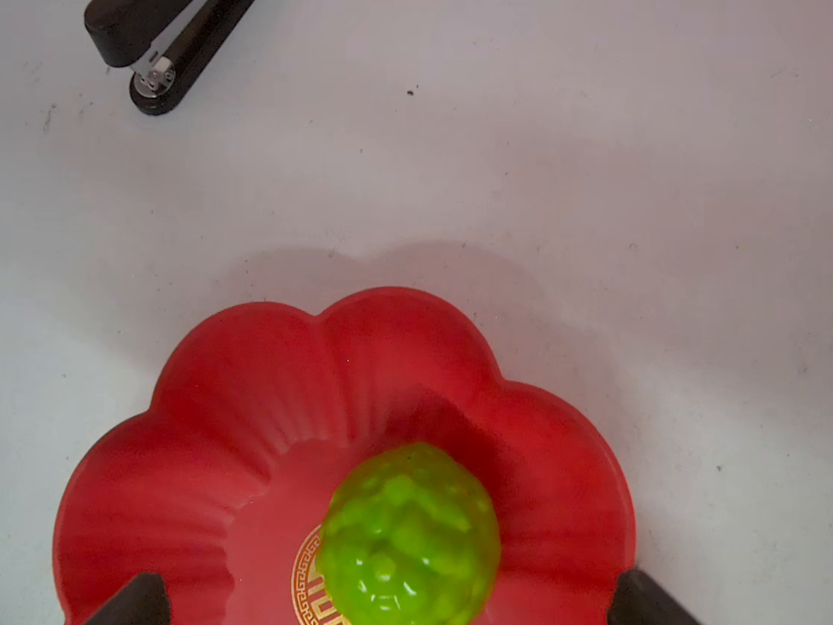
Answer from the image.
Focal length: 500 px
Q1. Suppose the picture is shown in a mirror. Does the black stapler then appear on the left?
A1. no

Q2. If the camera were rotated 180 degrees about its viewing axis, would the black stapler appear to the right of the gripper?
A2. yes

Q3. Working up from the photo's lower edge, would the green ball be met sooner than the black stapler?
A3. yes

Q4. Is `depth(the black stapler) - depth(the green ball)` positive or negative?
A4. positive

